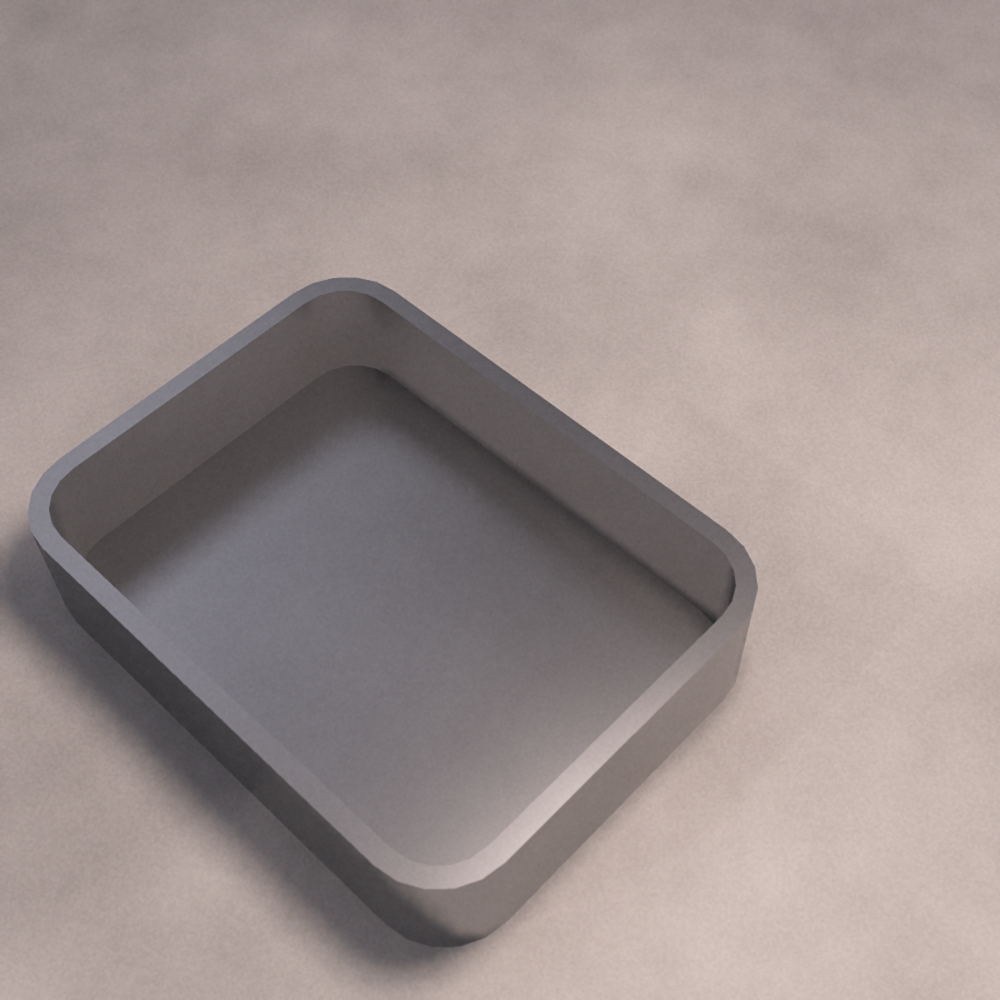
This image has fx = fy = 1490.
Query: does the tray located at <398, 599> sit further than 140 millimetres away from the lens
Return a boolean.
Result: true
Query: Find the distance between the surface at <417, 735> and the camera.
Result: 285 millimetres
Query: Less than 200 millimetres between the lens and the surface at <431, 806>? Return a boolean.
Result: false
